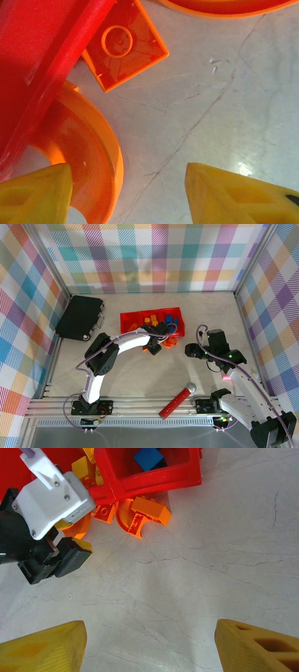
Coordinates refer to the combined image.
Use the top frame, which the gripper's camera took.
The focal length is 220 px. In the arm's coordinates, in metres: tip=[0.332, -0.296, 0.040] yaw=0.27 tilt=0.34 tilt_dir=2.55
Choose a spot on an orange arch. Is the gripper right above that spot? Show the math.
Orange arch: pixel (93, 150)
Where the gripper would land: (136, 154)
Error right in the image ≈ -0.016 m
Error up in the image ≈ 0.009 m
Image right, in the arm's axes = (cos(yaw), sin(yaw)) = (cos(0.27), sin(0.27)) = (0.964, 0.267)
Image up, in the arm's axes = (-sin(yaw), cos(yaw)) = (-0.267, 0.964)
Move = error right × image right + error up × image up = -0.016 × (0.964, 0.267) + 0.009 × (-0.267, 0.964) = (-0.018, 0.004) m
New position = tip + move = (0.332, -0.296) + (-0.018, 0.004) = (0.314, -0.292) m
Distance to move = √((-0.018)² + 0.004²) = 0.018 m
Lined up (within 0.02 m)? 0.018 < 0.02, so yes
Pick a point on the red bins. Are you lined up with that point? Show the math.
Red bins: pixel (36, 43)
Where the gripper would land: (136, 154)
Error right in the image ≈ -0.025 m
Error up in the image ≈ 0.056 m
Image right, in the arm's axes = (cos(yaw), sin(yaw)) = (cos(0.27), sin(0.27)) = (0.964, 0.267)
Image up, in the arm's axes = (-sin(yaw), cos(yaw)) = (-0.267, 0.964)
Move = error right × image right + error up × image up = -0.025 × (0.964, 0.267) + 0.056 × (-0.267, 0.964) = (-0.039, 0.047) m
New position = tip + move = (0.332, -0.296) + (-0.039, 0.047) = (0.293, -0.249) m
Distance to move = √((-0.039)² + 0.047²) = 0.061 m
Lined up (within 0.02 m)? 0.061 ≥ 0.02, so no
